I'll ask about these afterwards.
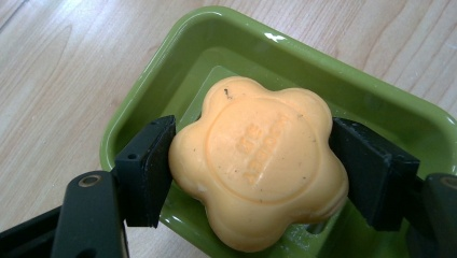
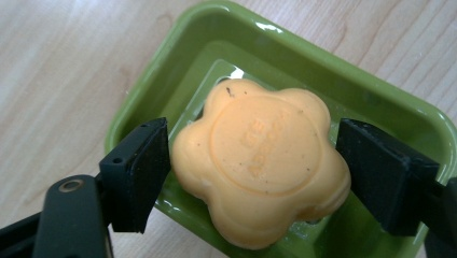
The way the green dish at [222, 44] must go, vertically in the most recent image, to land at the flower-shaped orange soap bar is down.
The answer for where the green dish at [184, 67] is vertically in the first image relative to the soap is up.
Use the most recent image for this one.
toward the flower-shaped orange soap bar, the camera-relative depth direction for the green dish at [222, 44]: closer
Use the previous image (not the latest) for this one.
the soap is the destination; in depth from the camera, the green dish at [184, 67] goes closer
